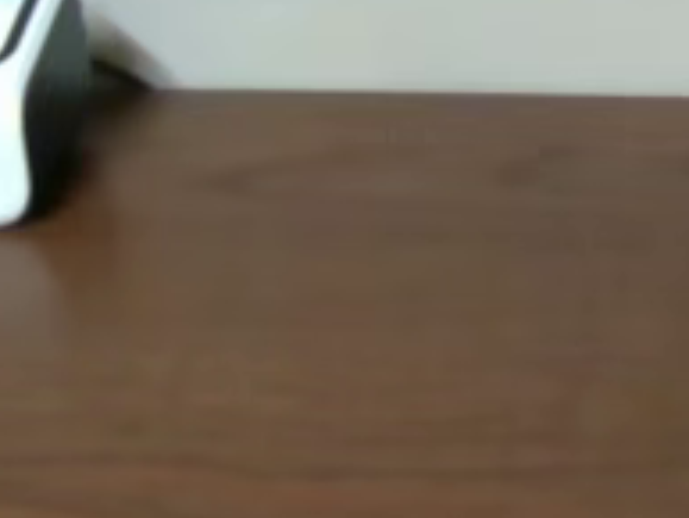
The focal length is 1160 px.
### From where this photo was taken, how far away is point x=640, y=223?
Approx. 478 mm

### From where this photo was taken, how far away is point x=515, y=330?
Approx. 419 mm

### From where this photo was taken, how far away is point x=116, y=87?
Approx. 639 mm

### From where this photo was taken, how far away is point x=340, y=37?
Approx. 604 mm

